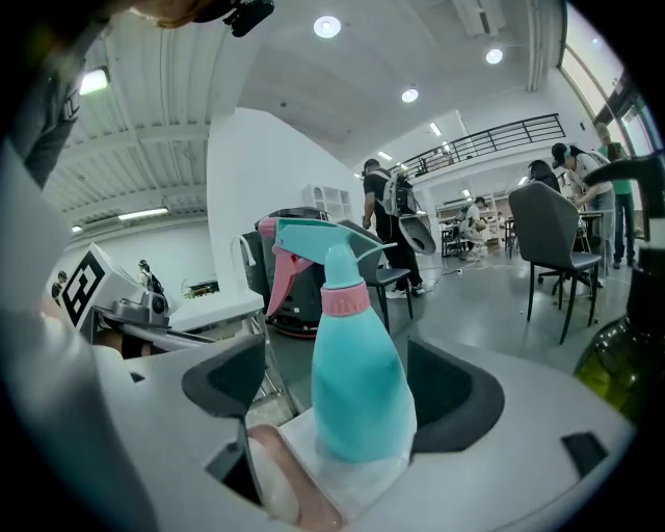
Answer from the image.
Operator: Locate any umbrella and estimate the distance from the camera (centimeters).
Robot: This photo doesn't show any umbrella.
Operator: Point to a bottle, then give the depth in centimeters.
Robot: (360, 386), 9 centimeters
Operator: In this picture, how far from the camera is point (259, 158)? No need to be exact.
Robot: Roughly 193 centimeters.
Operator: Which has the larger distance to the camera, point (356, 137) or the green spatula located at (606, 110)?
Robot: I can't spot any green spatula.
